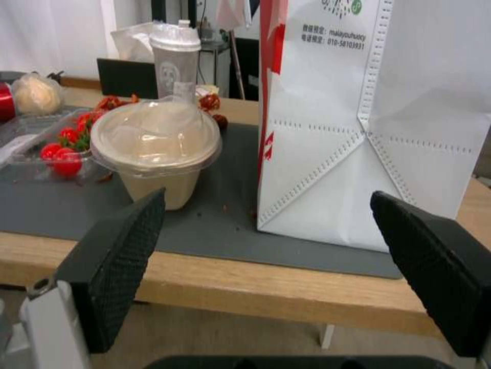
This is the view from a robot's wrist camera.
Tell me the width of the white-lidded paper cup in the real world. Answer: ~3.0 inches
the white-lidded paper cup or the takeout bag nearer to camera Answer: the takeout bag
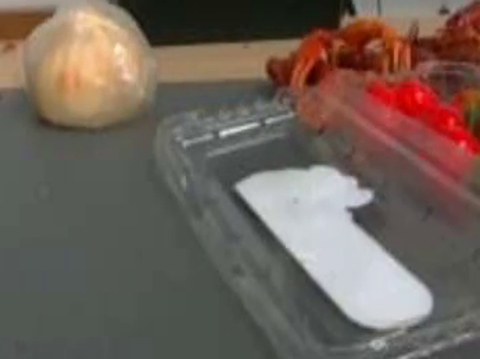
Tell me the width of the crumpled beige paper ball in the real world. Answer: ~3.5 inches
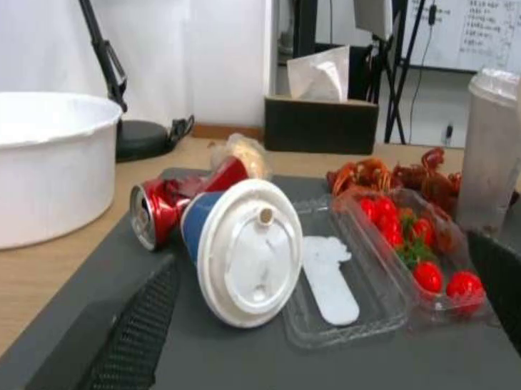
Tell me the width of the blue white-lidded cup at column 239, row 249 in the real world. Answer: ~3.5 inches
